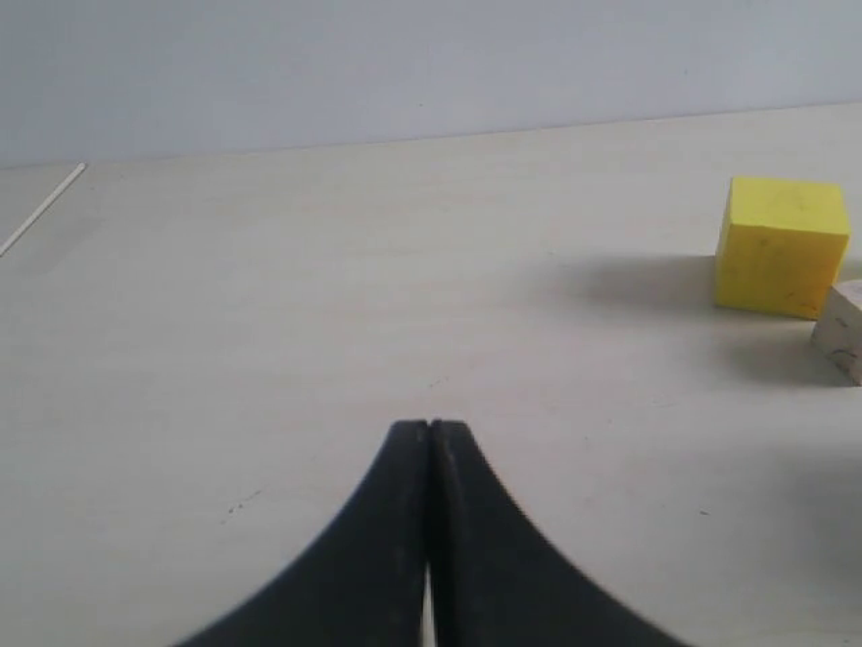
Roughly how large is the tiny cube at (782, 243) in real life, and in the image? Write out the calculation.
Real size ~ 8.0 cm
Opposite edges: (773, 313), (791, 181)
Size in pixels = sqrt((791 - 773)**2 + (313 - 181)**2) = 133 px
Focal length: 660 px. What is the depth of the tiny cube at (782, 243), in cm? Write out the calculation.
Distance = focal length * real size / size in pixels = 660 * 8.0 / 133 = 39.7 cm
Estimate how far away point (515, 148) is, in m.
0.62
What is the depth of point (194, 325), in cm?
44.2
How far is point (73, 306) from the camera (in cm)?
47.2
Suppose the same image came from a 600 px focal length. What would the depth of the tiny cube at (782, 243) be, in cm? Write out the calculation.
Distance = focal length * real size / size in pixels = 600 * 8.0 / 133 = 36.1 cm
